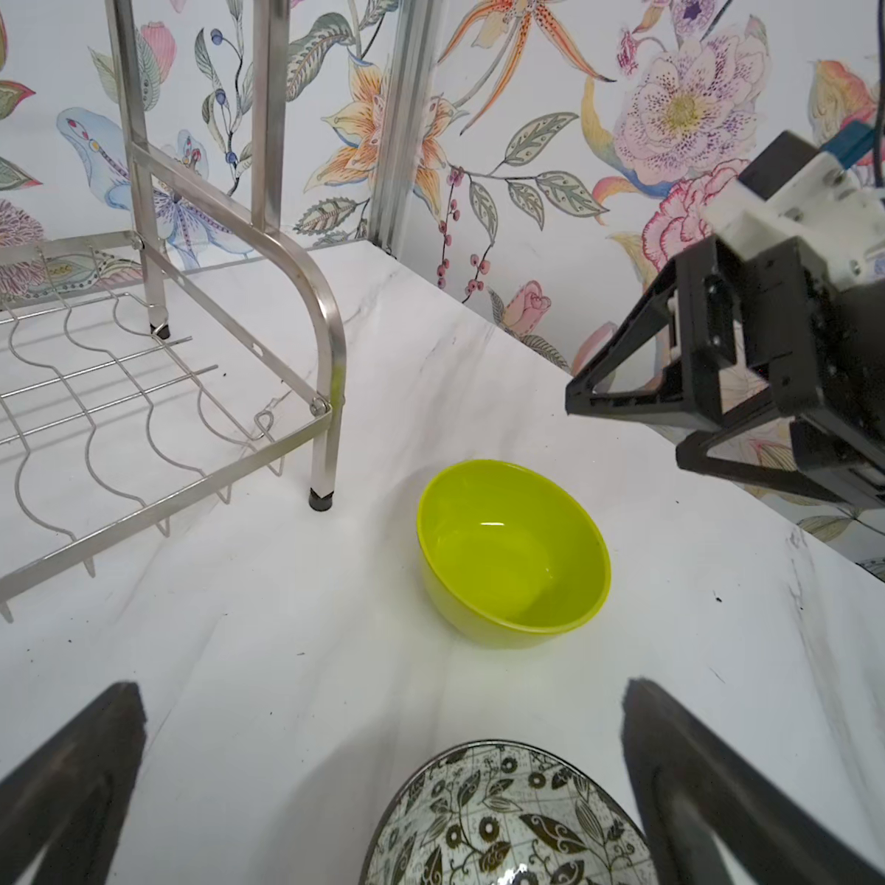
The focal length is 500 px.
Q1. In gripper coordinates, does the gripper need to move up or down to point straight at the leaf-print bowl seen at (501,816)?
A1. Down.

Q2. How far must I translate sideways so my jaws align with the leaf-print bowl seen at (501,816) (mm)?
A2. Right 51 mm.

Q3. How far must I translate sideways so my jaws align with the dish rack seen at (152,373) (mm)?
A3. Left 186 mm.

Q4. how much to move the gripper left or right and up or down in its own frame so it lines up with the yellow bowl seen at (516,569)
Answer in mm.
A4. Right 90 mm and down 133 mm.

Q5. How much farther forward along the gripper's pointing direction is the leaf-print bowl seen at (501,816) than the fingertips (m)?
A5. About 0.058 m.

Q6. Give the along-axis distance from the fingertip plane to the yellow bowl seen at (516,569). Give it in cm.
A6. About 19.0 cm.

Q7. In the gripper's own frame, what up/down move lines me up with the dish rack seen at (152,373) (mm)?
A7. Down 56 mm.

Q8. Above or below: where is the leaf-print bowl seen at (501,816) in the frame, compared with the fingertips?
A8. Below.

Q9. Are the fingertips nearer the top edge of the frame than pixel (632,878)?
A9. Yes.

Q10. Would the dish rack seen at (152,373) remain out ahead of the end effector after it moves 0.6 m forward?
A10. No.

